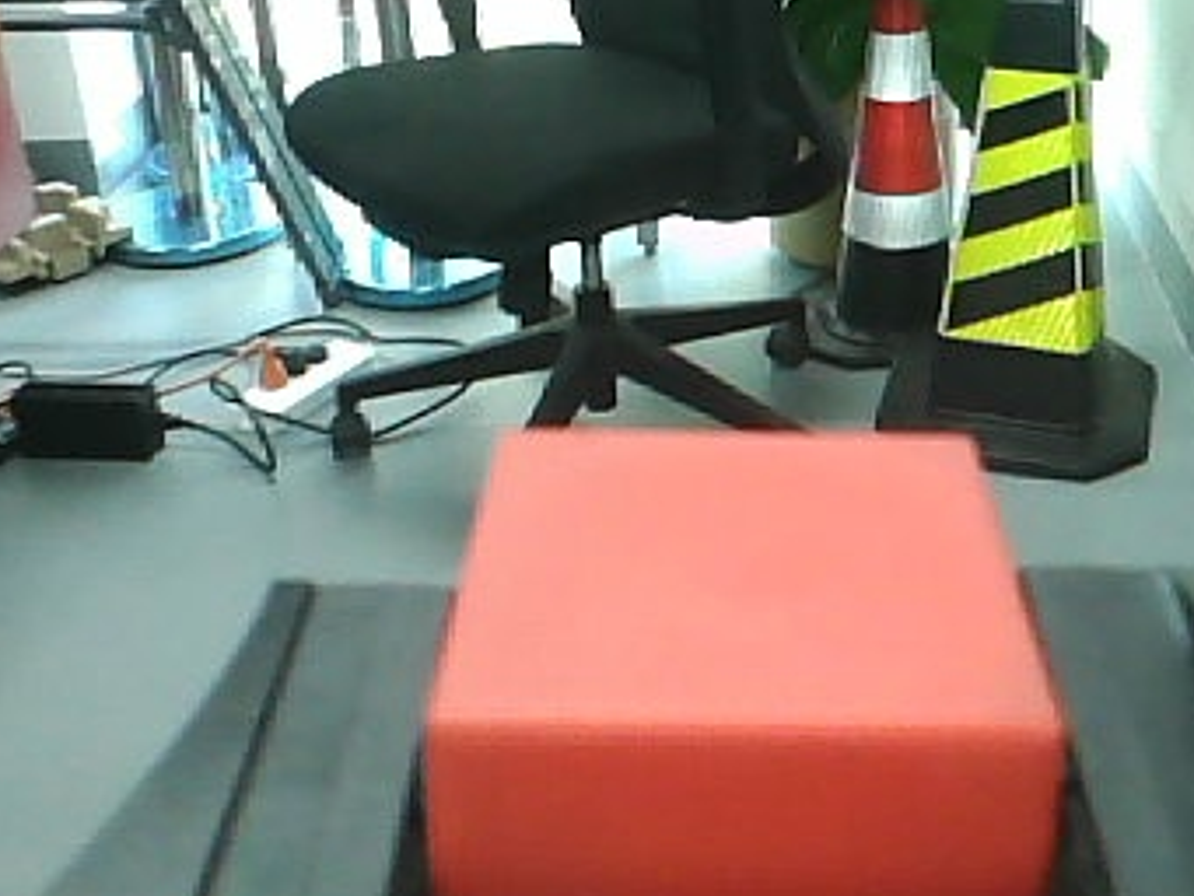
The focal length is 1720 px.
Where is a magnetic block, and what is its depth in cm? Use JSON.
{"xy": [751, 733], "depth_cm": 8.0}
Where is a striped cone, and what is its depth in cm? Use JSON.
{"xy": [1020, 365], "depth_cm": 200.9}
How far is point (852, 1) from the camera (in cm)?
221.8
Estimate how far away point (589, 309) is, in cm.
201.3
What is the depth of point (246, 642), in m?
0.094
